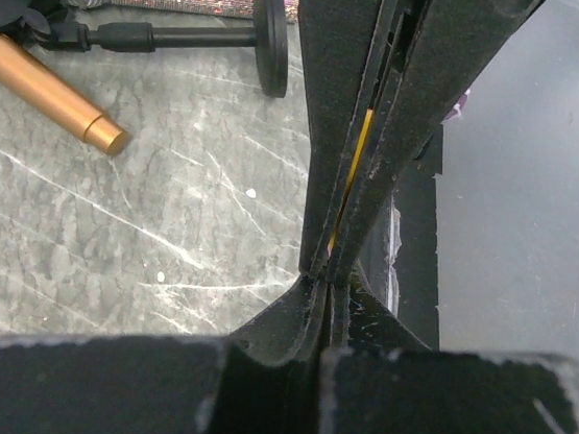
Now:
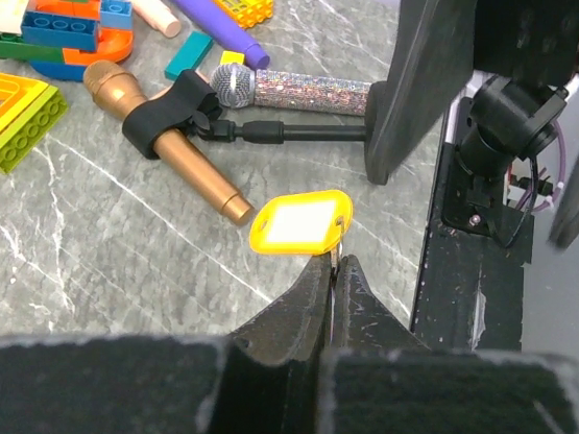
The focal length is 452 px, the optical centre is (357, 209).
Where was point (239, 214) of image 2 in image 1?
[108, 140]
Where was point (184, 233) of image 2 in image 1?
[37, 169]
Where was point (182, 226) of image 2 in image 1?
[33, 161]
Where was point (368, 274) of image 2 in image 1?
[275, 200]
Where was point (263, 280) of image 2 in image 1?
[150, 216]
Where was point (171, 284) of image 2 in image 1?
[29, 233]
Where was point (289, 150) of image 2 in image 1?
[164, 61]
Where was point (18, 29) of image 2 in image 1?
out of view
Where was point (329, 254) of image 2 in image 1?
moved
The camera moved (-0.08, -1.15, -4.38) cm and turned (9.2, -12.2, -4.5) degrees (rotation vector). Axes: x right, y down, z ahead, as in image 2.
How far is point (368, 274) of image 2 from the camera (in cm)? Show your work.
Match in image 1: (275, 200)
Lens distortion: small
With the camera's turn undone = (275, 200) rotated by (-9.2, 12.2, 4.5) degrees = (370, 270)
Shift in y = 270 - 274 = -4 px, too small to triangulate
Estimated depth ≈ 46.9 cm
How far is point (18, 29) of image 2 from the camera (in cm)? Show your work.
Match in image 1: out of view, so can't triangulate
Estimated depth ≈ 44.9 cm
